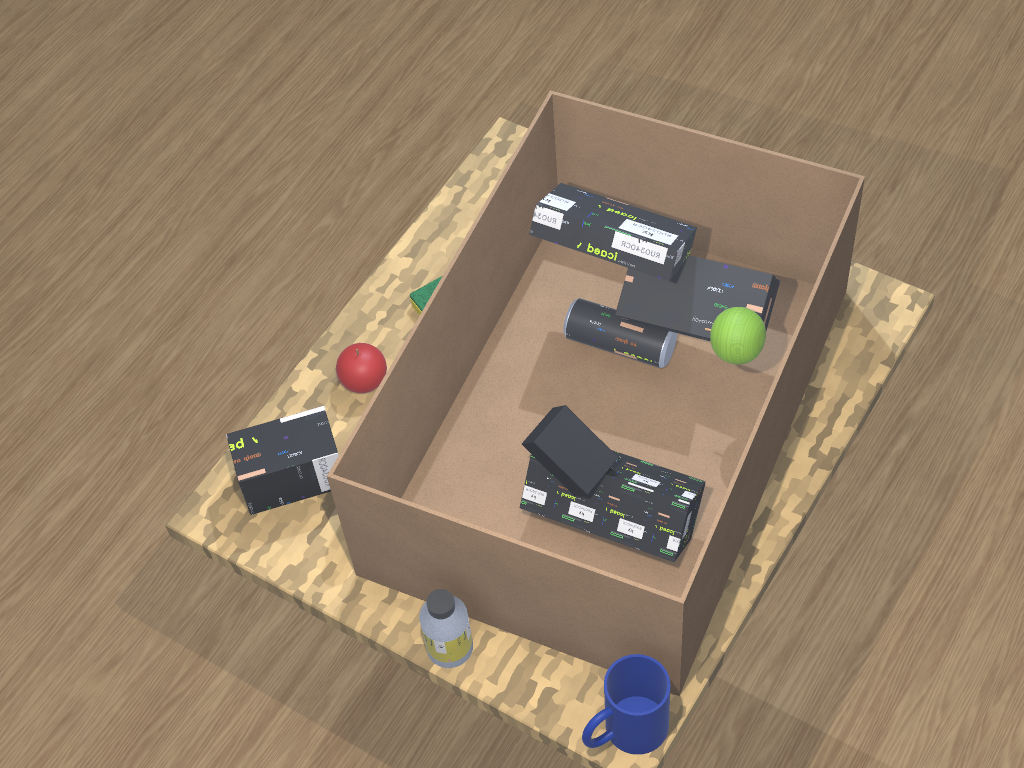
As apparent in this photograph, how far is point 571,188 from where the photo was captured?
2.02 metres

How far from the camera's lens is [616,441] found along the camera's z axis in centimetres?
202.6

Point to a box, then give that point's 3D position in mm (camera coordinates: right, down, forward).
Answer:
(570, 450), at (65, 74, 1860)

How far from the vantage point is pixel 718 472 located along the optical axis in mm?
1992

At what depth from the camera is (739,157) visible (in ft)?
6.61

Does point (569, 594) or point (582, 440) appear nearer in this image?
point (569, 594)

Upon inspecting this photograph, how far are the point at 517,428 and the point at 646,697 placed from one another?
386mm

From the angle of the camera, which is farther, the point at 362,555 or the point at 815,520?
the point at 815,520

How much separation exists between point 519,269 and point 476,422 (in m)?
0.23

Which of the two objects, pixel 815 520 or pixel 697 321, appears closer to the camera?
pixel 697 321

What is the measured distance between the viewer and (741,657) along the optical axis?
9.448 feet

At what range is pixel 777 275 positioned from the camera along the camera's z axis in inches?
84.84

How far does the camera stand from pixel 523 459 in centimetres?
202.0

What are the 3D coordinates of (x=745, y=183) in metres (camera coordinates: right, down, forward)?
(0.285, -0.245, 2.046)

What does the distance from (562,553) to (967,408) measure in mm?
1443

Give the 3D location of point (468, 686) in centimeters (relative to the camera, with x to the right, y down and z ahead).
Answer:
(-4.8, 33.6, 185.9)

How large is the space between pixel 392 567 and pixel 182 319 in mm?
1619

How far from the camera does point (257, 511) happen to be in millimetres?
2001
